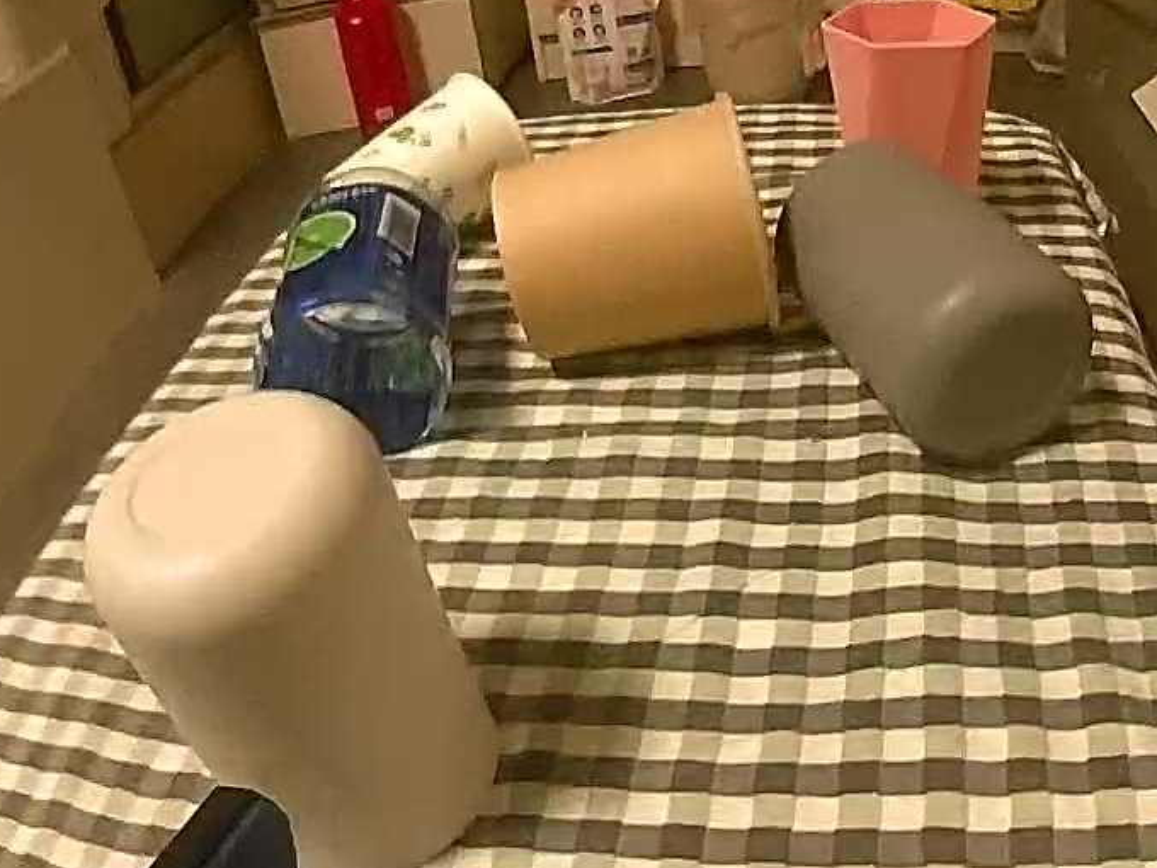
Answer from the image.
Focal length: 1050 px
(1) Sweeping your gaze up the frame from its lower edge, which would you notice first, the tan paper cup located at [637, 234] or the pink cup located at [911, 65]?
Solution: The tan paper cup
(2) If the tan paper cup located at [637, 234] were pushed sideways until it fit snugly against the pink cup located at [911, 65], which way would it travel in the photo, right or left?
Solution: Right
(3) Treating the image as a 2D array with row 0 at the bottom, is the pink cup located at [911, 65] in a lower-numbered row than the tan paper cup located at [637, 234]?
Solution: No
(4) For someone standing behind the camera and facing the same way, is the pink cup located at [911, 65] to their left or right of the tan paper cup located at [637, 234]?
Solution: Right
